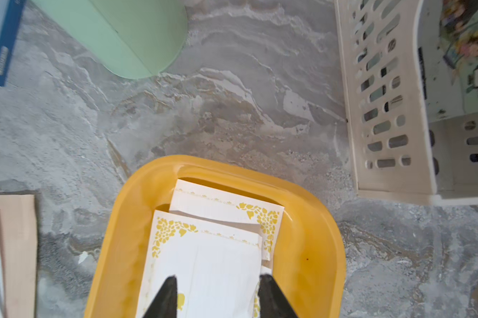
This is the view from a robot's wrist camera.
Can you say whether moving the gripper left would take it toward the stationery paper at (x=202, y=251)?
yes
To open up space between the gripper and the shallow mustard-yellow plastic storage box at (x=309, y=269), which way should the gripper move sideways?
left
